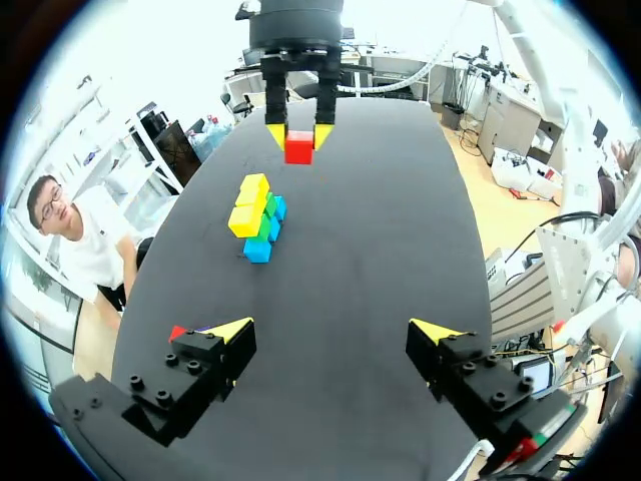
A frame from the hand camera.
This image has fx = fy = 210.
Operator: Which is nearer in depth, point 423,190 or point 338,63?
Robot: point 338,63
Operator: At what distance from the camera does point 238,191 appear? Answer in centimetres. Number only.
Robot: 41.2
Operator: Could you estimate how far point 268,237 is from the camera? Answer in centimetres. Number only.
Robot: 32.2
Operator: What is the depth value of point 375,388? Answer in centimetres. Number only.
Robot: 20.3
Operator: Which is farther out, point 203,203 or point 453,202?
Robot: point 203,203
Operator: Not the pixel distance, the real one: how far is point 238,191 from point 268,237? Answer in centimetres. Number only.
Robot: 16.9
